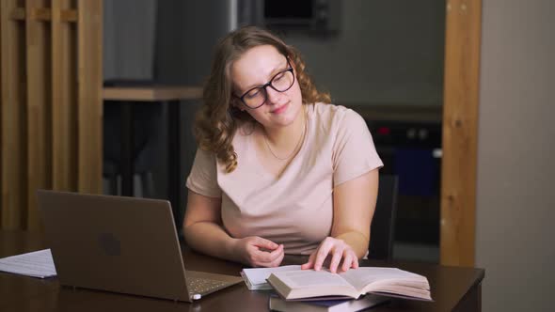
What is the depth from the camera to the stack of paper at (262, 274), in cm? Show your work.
Edges: (240, 273), (301, 268)
Real size parallel to the image plane ≈ 11.2 cm
Size in pixels = sqrt((301 - 240)^2 + (273 - 268)^2) = 61 px
Focal length ≈ 1180 px
Depth = focal length * real size / size in pixels = 1180 * 11.2 / 61 = 216.7 cm
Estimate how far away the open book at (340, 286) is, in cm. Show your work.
Edges: (268, 283), (429, 284)
Real size parallel to the image plane ≈ 27.3 cm
Size in pixels = sqrt((429 - 268)^2 + (284 - 283)^2) = 161 px
Depth = focal length * real size / size in pixels = 1180 * 27.3 / 161 = 200.1 cm
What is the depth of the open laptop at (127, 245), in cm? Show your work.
Edges: (53, 263), (242, 278)
Real size parallel to the image plane ≈ 33.4 cm
Size in pixels = sqrt((242 - 53)^2 + (278 - 263)^2) = 190 px
Depth = focal length * real size / size in pixels = 1180 * 33.4 / 190 = 207.4 cm
